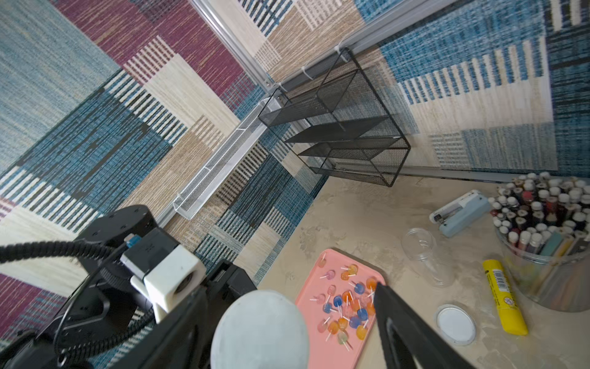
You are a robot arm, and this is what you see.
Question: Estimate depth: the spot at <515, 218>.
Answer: 23.3 centimetres

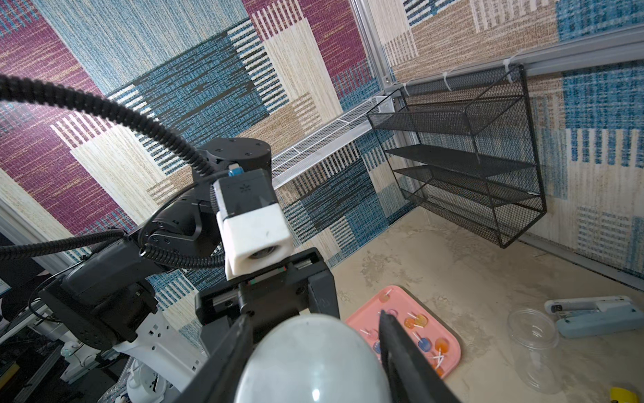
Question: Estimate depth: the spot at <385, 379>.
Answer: 8.0 centimetres

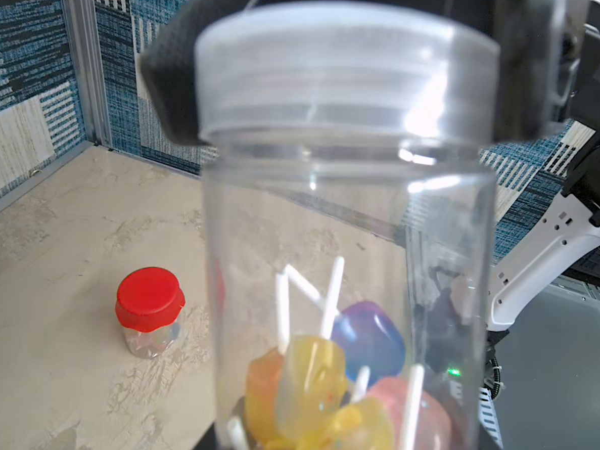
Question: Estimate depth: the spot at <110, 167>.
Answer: 71.7 centimetres

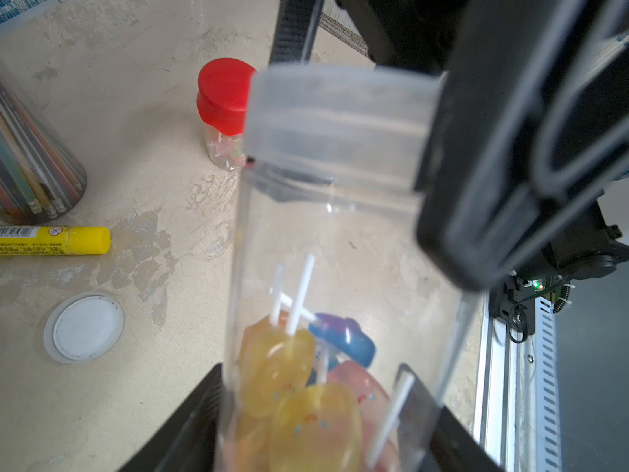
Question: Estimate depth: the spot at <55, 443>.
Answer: 21.0 centimetres

